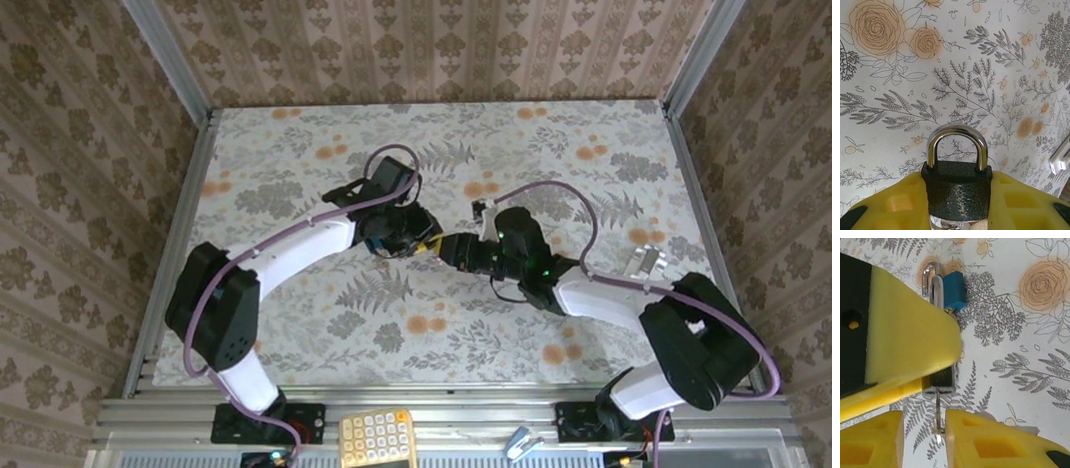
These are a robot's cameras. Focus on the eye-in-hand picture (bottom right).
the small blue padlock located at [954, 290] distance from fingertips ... 17.6 cm
